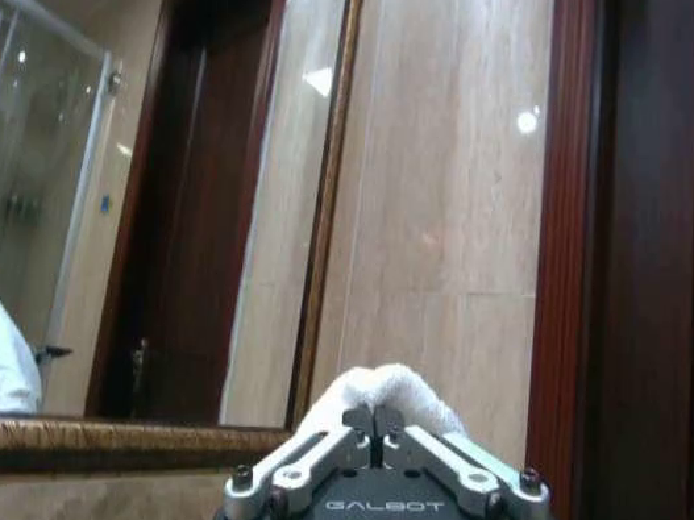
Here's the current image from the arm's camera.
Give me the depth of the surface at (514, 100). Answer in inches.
around 30.9 inches
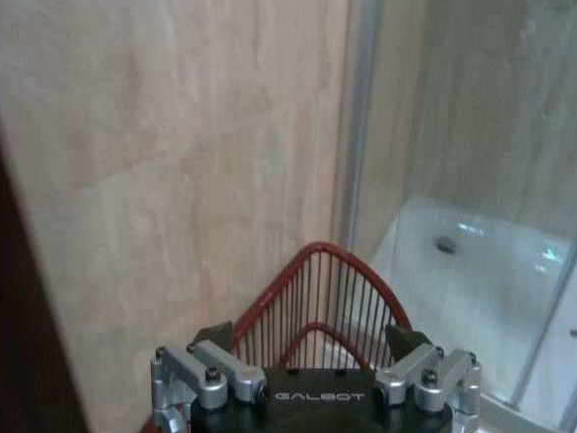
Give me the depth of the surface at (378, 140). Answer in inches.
around 24.2 inches
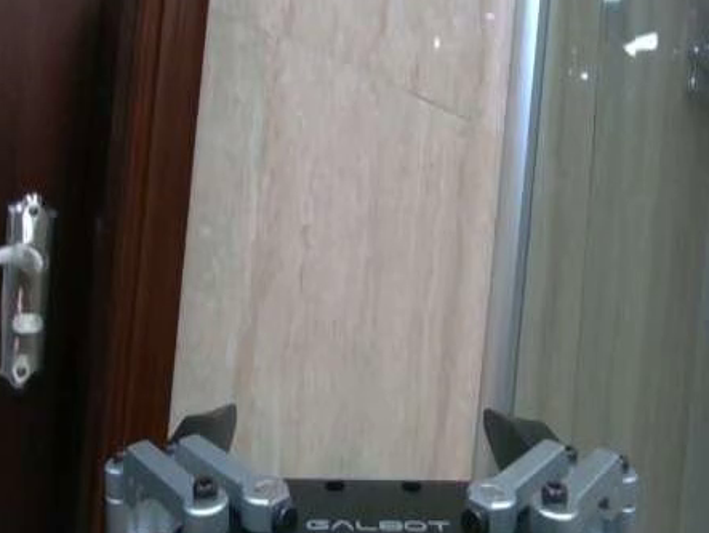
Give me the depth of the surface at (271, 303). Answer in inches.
around 23.4 inches
